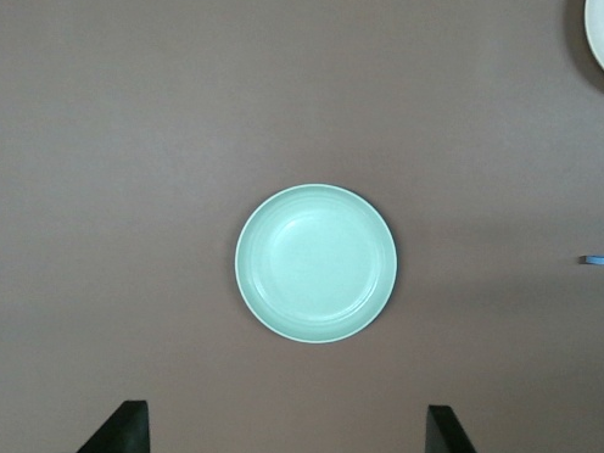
Prompt: Straight-line distance, the spot at pixel 479,127 to the spot at pixel 524,133 (mm)? Number only.
Response: 57

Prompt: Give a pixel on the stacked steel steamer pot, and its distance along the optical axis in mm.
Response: no stacked steel steamer pot in view

Prompt: The spot at pixel 165,339 — depth (mm)? Number only.
Response: 628

